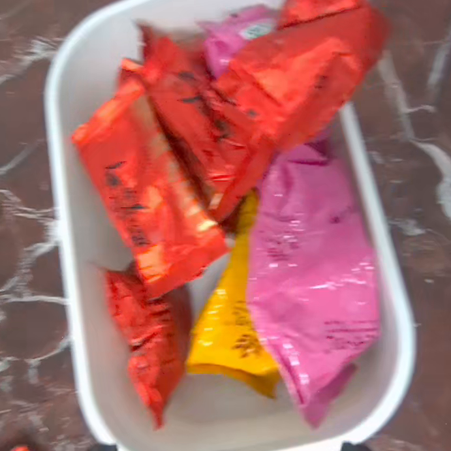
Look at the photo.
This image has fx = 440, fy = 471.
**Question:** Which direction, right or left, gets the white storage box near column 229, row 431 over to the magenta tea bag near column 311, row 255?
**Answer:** right

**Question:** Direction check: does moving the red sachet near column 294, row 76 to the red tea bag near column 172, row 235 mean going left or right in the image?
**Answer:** left

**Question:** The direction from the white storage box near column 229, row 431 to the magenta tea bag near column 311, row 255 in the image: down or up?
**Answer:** up

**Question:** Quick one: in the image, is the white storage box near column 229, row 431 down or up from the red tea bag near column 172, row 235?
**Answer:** down

